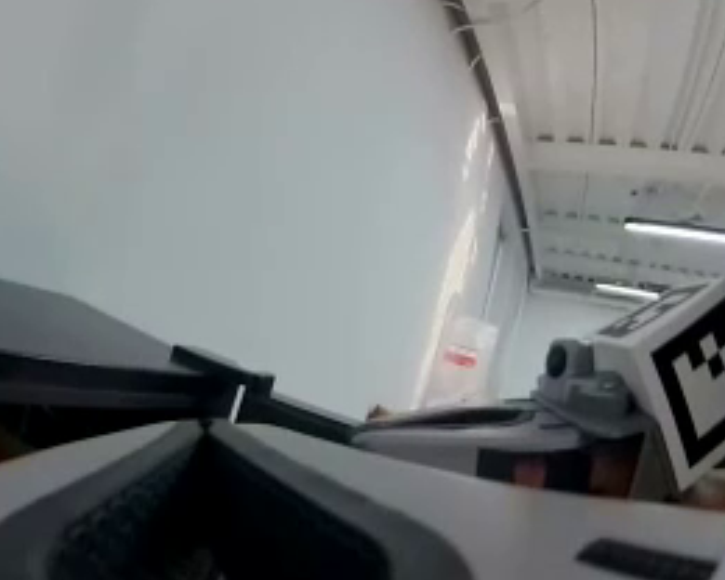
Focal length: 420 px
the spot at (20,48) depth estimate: 0.376 meters
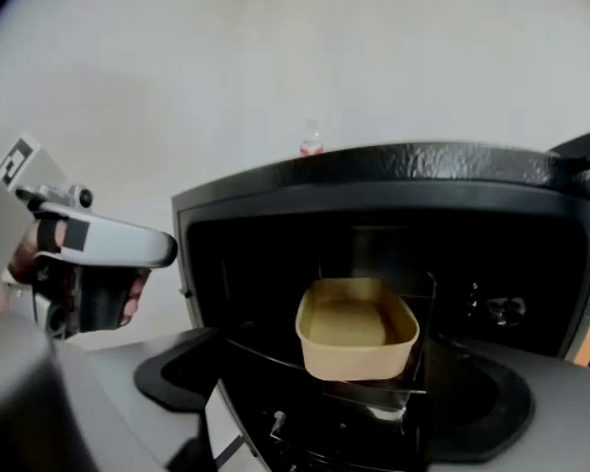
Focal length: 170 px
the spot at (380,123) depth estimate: 0.373 meters
